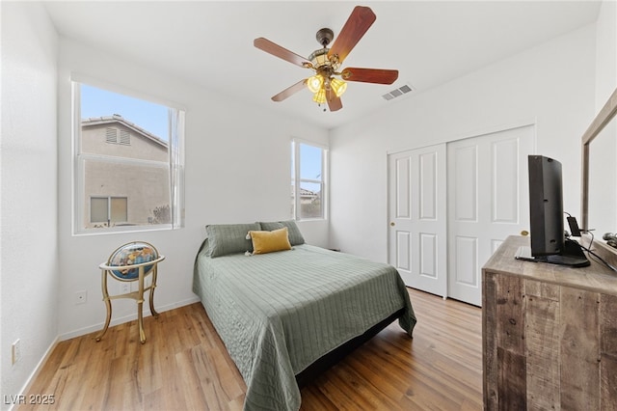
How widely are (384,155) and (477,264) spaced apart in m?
1.93

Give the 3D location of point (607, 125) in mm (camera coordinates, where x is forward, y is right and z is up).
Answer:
(1273, 1748, 465)

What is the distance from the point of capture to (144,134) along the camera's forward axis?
8.31 ft

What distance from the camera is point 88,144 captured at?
221cm

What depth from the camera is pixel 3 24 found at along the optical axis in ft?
4.11

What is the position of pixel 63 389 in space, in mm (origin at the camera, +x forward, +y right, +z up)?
(1465, -1649, -1234)

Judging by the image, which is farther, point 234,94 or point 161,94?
point 234,94

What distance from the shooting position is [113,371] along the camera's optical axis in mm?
1624

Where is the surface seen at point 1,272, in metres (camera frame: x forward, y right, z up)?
(1.23, -1.73, -0.38)

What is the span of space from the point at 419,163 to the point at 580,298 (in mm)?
2611

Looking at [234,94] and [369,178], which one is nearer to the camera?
[234,94]

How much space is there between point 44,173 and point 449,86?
13.9 ft

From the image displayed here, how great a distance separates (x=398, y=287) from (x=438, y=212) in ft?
4.56

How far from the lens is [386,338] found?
2049mm

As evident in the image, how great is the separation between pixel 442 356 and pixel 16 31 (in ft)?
12.4

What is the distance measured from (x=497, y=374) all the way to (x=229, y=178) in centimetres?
312

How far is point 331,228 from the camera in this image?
440 cm

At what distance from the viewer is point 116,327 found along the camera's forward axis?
7.30 feet

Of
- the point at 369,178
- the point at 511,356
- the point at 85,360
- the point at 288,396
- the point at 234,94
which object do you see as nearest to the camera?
the point at 511,356

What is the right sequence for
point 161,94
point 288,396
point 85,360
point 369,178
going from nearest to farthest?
point 288,396 < point 85,360 < point 161,94 < point 369,178

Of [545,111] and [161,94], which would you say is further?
[161,94]

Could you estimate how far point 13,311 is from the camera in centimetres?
133

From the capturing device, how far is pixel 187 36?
2016 mm
